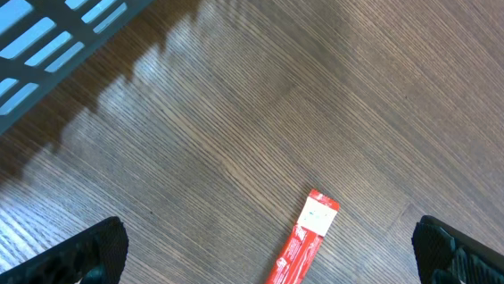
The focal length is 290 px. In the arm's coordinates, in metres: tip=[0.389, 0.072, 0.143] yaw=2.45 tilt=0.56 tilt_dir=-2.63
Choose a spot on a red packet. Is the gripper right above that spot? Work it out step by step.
Red packet: at (319, 211)
Spot straight below the gripper: (230, 180)
Error right in the image ~ 0.077 m
Error up in the image ~ -0.027 m
Image right, in the arm's axes = (cos(yaw), sin(yaw)) = (cos(2.45), sin(2.45)) = (-0.770, 0.638)
Image up, in the arm's axes = (-sin(yaw), cos(yaw)) = (-0.638, -0.770)
Move = error right * image right + error up * image up = 0.077 * (-0.770, 0.638) + (-0.027) * (-0.638, -0.770) = (-0.042, 0.070) m
New position = tip + move = (0.389, 0.072) + (-0.042, 0.070) = (0.347, 0.142) m
Distance to move = sqrt((-0.042)**2 + 0.070**2) = 0.082 m
Lined up (within 0.02 m)? 0.082 >= 0.02, so no
